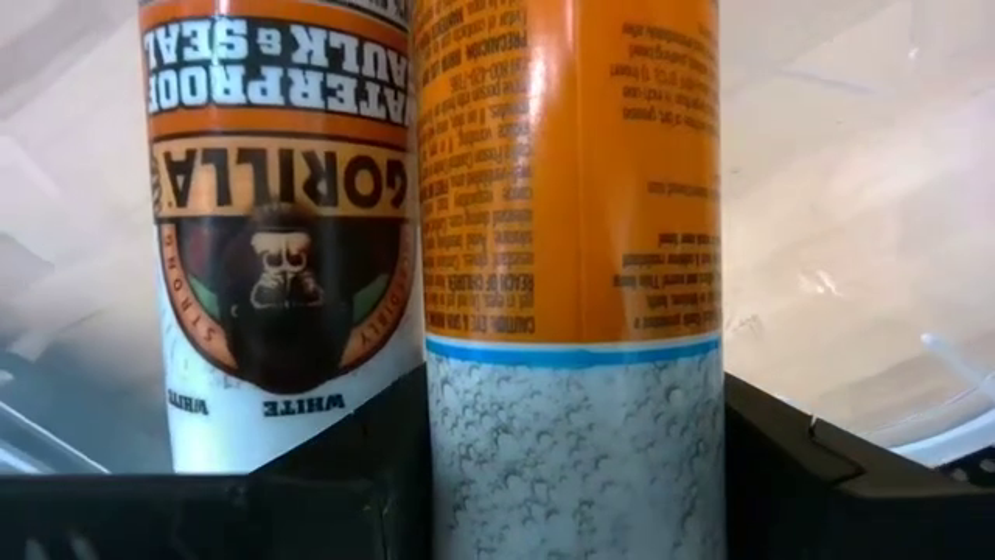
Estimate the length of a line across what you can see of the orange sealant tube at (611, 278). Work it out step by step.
True span ≈ 4.5 cm
Endpoints: (424, 282), (718, 277)
Span in the image = √((718 - 424)² + (282 - 277)²) = 294 px
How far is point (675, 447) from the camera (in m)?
0.069
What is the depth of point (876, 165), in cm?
25.8
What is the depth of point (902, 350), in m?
0.356
